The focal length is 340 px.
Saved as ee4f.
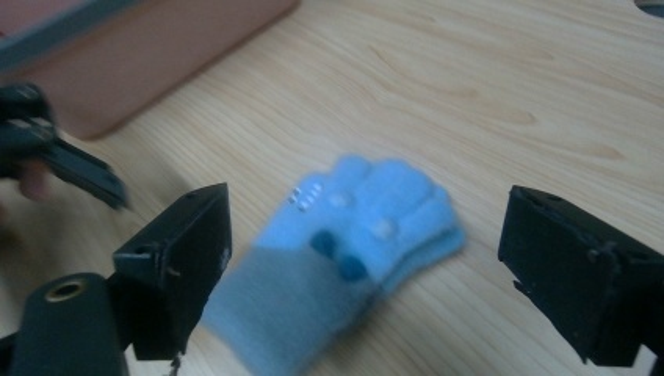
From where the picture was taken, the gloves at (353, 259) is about 7in away.
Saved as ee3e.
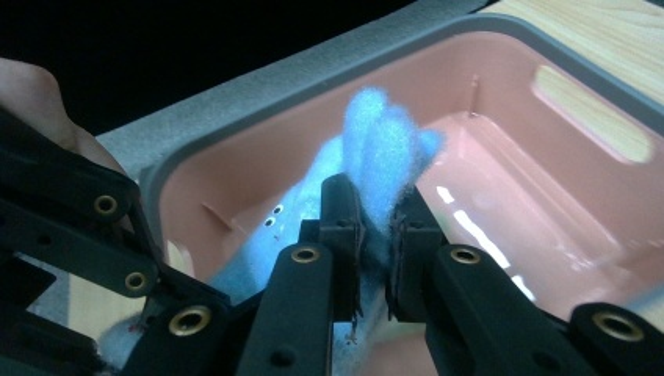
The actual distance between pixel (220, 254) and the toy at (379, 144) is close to 8in.
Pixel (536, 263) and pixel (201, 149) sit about 9in from each other.
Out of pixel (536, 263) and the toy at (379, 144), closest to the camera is the toy at (379, 144).
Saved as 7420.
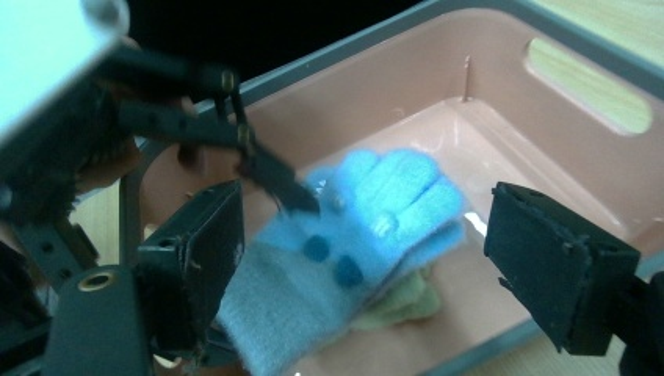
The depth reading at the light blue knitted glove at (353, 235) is 6in.
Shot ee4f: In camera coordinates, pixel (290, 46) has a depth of 12in.
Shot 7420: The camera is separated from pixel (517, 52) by 9in.
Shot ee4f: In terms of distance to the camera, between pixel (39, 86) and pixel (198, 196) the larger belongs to pixel (39, 86).
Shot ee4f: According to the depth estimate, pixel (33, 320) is 2in from the camera.
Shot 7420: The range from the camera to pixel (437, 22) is 9in.
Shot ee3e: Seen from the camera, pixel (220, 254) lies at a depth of 10in.
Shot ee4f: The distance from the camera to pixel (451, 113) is 9in.
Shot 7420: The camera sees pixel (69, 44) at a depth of 4in.
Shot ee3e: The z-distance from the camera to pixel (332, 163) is 5in.
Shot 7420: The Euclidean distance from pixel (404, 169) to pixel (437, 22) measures 5in.
